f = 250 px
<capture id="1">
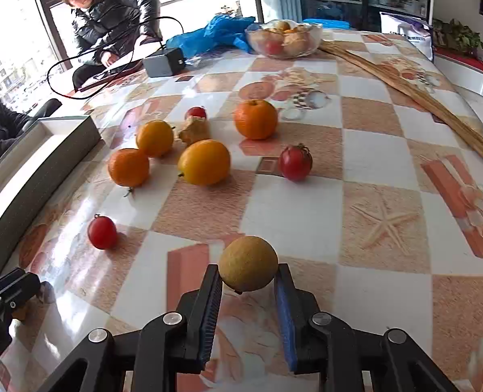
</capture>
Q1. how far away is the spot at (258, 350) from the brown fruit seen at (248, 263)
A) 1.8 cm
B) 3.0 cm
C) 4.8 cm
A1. C

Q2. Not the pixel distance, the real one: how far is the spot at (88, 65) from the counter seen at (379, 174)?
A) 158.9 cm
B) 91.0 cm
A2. A

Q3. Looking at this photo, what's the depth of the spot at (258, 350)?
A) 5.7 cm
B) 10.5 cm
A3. B

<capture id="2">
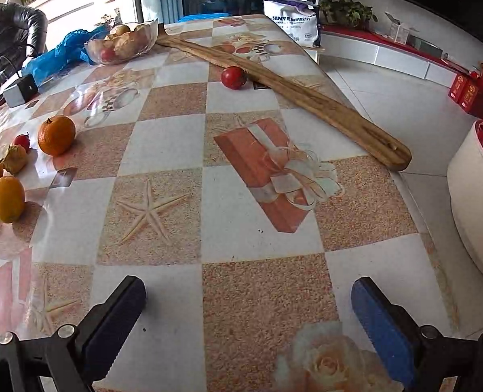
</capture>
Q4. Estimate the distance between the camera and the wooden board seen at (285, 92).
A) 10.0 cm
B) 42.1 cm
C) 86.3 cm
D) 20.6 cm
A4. D

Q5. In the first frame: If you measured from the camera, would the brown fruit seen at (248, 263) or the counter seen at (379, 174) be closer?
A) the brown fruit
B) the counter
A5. A

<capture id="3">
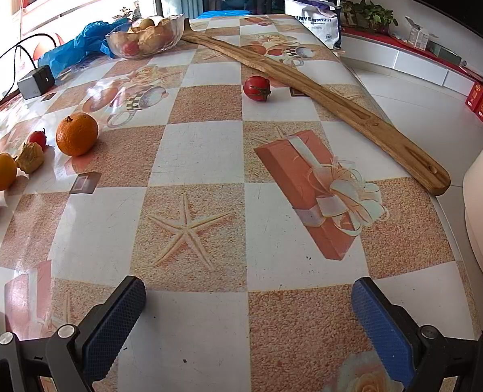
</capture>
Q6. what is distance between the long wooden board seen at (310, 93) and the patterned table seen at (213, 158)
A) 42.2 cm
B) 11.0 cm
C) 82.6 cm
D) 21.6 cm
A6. B

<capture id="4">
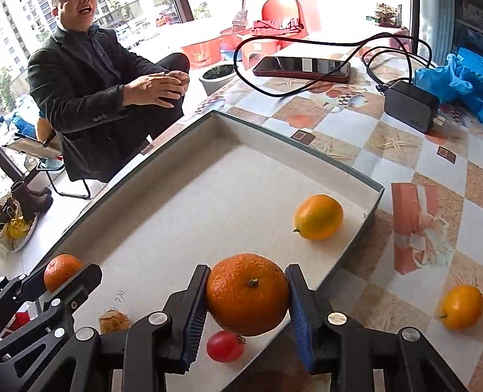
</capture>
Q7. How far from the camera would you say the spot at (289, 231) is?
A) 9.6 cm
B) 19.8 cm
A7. B

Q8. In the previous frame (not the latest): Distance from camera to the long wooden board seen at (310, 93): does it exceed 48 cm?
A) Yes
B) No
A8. B

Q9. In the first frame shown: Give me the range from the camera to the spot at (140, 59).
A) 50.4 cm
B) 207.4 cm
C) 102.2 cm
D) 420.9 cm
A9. A

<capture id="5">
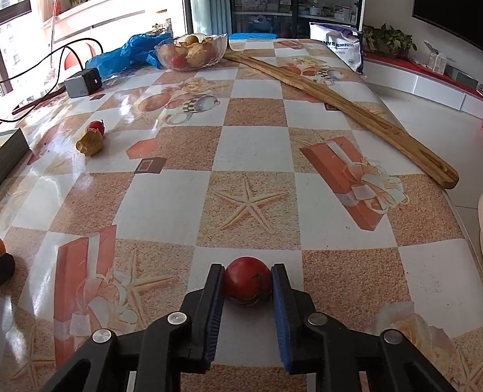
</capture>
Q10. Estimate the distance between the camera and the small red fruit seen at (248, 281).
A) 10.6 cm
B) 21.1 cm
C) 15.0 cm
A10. A

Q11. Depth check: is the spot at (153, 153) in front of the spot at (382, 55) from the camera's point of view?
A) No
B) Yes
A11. B

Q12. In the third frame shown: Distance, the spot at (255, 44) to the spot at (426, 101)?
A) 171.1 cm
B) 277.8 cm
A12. A

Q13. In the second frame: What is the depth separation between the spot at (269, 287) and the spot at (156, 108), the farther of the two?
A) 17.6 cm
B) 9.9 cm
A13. B

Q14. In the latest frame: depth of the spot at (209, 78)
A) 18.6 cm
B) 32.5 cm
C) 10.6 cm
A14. B

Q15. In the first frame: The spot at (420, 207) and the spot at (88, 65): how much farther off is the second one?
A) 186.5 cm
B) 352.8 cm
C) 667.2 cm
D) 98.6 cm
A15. D

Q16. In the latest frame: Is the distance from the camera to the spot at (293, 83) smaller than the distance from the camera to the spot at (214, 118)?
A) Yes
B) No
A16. B

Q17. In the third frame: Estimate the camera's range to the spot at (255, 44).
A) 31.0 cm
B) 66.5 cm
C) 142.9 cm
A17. A

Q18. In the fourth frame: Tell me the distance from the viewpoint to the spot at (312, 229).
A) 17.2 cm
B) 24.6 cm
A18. A

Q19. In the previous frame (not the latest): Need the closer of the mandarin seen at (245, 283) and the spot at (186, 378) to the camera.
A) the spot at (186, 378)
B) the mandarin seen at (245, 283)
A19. B

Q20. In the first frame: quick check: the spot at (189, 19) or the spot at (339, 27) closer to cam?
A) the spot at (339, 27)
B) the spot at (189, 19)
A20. A

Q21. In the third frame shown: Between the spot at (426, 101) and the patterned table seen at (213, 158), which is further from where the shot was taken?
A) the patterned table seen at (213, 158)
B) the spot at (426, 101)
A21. B

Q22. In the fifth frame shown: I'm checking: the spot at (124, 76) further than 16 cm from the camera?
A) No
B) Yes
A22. B

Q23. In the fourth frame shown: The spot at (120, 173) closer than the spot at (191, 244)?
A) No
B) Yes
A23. A

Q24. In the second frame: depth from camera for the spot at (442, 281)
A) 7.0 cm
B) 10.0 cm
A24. B

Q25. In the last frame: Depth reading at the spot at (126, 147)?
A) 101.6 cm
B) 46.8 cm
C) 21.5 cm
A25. C

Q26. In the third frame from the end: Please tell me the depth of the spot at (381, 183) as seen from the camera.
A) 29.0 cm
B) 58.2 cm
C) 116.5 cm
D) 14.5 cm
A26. D

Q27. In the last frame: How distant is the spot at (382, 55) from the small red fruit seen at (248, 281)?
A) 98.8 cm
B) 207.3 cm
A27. B

